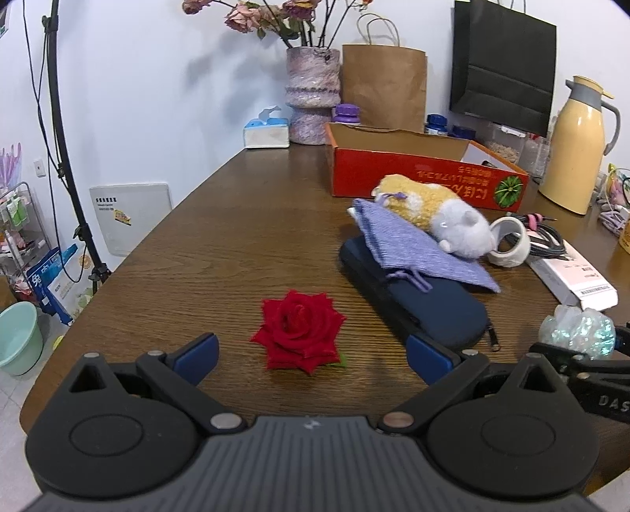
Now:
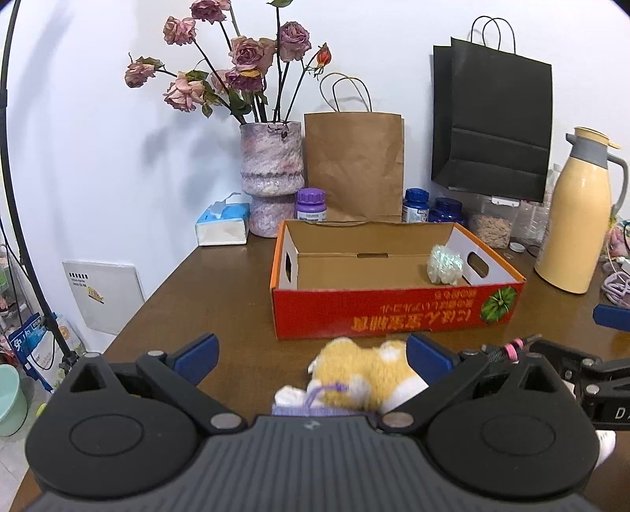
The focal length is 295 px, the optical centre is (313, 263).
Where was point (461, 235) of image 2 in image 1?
[475, 149]
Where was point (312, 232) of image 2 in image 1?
[351, 134]
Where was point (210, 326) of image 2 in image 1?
[271, 190]
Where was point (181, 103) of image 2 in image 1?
[243, 24]
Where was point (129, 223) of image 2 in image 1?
[166, 142]
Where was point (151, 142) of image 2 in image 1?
[194, 65]
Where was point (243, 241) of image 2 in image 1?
[286, 145]
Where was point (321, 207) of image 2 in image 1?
[355, 119]
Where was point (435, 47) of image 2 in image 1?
[456, 2]
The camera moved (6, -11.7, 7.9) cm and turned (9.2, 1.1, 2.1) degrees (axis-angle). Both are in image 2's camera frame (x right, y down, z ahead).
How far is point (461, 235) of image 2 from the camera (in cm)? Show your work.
Match in image 1: (475, 149)
Lens distortion: too large to triangulate
Depth ≈ 48.7 cm
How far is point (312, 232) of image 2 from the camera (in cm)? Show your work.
Match in image 1: (351, 134)
Lens distortion: too large to triangulate
Depth ≈ 51.2 cm
